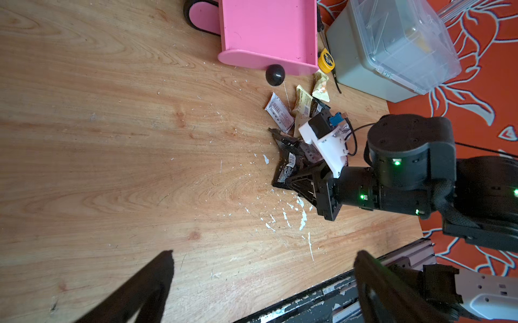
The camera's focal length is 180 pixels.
- from the fingertips, is the white packet under 70 centimeters away
- Yep.
